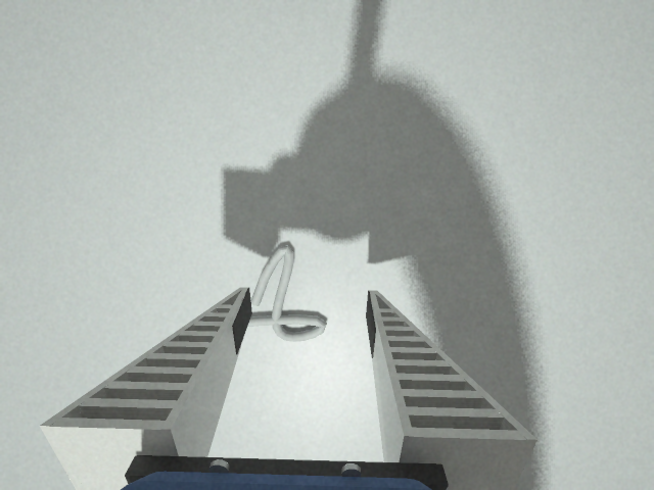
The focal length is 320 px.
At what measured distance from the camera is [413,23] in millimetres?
181

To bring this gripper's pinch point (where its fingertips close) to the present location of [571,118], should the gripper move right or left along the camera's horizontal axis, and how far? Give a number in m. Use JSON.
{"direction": "right", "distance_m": 0.149}

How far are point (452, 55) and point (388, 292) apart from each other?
0.143 meters

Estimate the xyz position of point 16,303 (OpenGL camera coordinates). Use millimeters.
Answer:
(-213, -40, -220)

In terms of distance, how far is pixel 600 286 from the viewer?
0.643ft

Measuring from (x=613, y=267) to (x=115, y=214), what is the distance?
1.021ft

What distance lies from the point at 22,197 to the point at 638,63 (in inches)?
14.86

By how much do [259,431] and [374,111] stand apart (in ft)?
0.736

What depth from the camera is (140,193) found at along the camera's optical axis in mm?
204

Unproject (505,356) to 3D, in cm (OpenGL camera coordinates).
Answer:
(11.4, -7.2, -20.6)

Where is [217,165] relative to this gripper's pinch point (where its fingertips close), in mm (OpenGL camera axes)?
(-59, 79, -32)

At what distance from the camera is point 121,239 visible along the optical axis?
20.9 centimetres

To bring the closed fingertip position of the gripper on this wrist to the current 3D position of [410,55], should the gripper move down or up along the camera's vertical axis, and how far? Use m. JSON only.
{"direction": "up", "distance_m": 0.138}

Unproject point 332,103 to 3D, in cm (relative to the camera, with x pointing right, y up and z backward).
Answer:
(0.3, 8.4, -19.0)

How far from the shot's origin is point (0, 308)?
222mm

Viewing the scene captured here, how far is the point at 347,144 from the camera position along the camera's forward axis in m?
0.193

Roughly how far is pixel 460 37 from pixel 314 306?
0.180 m

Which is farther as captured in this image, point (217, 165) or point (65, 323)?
point (65, 323)

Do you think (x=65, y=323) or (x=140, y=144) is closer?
(x=140, y=144)

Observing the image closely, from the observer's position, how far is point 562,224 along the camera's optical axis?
19.2cm

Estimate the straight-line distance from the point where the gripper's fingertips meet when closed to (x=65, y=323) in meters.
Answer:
0.179

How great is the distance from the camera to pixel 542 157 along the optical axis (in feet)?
0.615

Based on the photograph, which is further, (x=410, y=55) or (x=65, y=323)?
(x=65, y=323)

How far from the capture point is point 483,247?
0.197m

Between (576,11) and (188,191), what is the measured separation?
0.800 ft
